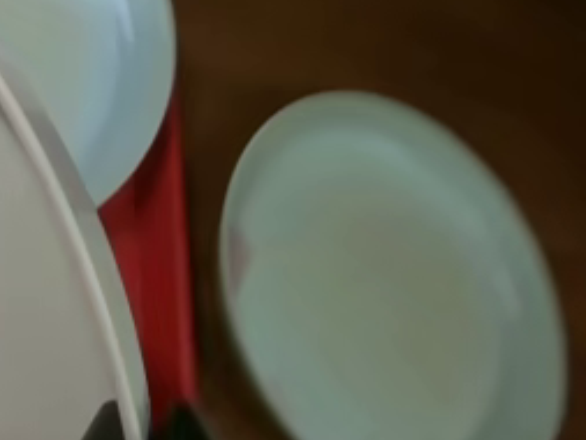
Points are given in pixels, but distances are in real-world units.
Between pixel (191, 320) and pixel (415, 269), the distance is 12.8 centimetres.
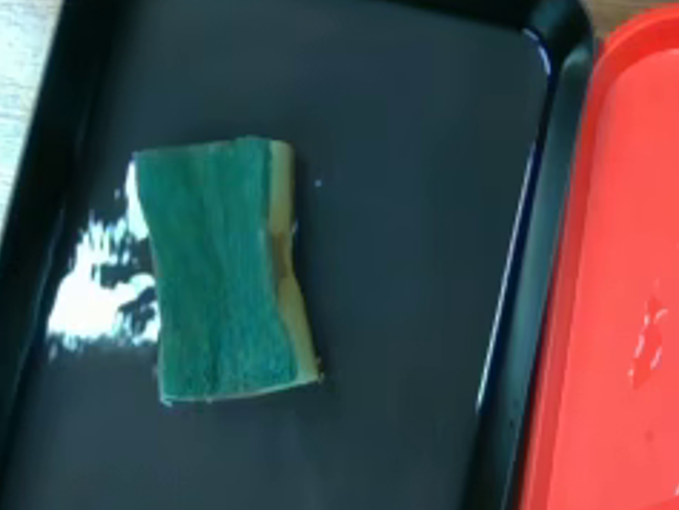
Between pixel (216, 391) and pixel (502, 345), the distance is 10.8 centimetres.
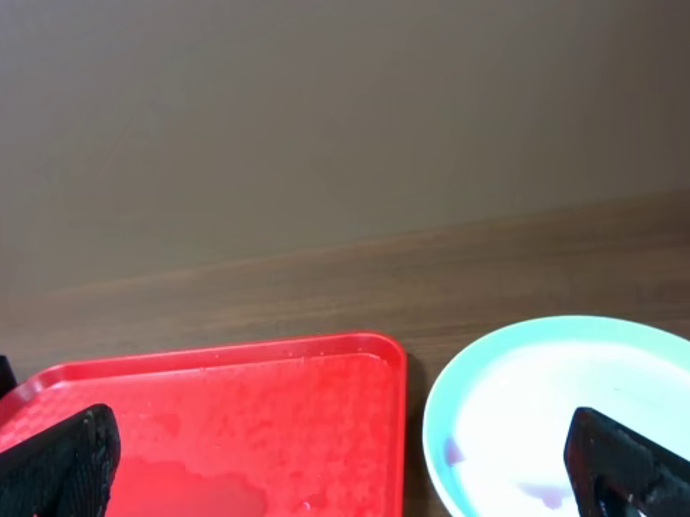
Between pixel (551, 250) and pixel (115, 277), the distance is 61.9 centimetres.
